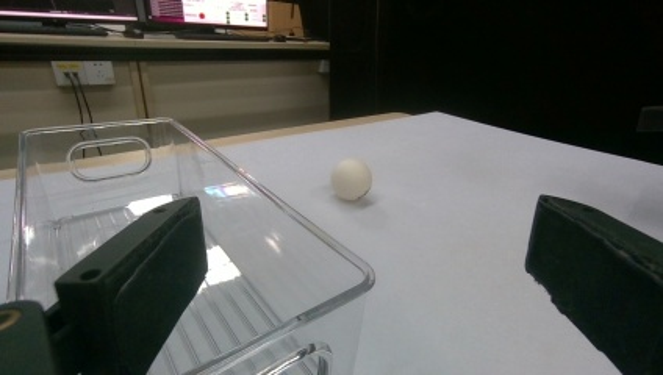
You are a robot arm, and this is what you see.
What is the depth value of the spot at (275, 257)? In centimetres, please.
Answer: The camera is 18.0 cm from the spot at (275, 257).
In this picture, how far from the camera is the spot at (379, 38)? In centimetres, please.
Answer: Around 139.6 cm.
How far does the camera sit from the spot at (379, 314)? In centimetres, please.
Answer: Looks like 20.2 cm.
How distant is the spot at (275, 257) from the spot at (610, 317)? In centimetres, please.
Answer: About 14.3 cm, straight-line.
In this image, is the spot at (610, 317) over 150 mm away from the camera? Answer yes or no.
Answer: no
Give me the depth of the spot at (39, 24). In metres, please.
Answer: About 1.372 m from the camera.
